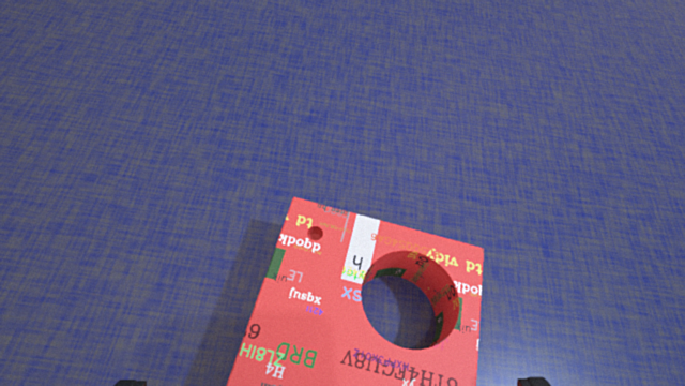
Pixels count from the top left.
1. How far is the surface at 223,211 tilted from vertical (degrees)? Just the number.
90
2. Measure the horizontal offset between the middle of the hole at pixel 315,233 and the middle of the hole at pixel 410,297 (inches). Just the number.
1.6
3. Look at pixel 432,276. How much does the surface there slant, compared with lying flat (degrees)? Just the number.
90
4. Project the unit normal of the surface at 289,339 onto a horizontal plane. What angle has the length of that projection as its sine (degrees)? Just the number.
0
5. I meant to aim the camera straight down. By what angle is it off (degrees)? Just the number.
32
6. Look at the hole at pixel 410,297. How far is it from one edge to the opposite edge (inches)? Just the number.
1.4
